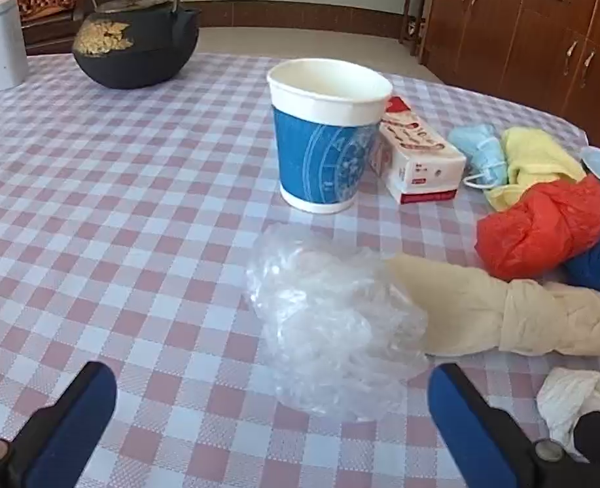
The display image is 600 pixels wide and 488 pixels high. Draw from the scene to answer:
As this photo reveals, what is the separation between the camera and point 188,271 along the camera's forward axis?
21.3 cm

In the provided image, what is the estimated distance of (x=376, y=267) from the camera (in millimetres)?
156

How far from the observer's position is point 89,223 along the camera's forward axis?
0.234 metres

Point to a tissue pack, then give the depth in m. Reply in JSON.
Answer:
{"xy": [417, 162], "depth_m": 0.252}

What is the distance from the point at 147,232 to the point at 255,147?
122mm

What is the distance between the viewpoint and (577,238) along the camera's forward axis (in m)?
0.195

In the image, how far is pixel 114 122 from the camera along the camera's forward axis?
0.337 metres

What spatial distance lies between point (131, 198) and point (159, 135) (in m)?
0.091

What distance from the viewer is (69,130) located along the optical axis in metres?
0.324

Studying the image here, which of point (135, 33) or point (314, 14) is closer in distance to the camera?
point (135, 33)

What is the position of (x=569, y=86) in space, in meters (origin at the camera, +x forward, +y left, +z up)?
(1.015, -0.892, 0.514)

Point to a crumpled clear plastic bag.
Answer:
[332,325]

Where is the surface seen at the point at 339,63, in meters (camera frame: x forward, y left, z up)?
(0.243, -0.028, 0.118)

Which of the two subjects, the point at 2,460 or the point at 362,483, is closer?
the point at 2,460

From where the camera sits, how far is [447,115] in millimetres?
405

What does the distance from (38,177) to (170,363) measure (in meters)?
0.209

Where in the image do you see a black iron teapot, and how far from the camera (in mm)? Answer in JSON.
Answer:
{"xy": [135, 30], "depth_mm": 340}

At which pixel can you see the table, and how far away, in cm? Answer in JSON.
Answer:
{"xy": [16, 215], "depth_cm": 23.2}

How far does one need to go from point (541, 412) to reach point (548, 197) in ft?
0.401

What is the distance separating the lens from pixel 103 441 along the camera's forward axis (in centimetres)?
13.7

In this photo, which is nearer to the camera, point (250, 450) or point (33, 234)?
point (250, 450)

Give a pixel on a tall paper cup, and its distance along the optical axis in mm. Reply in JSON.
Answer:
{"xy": [328, 135], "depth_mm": 215}
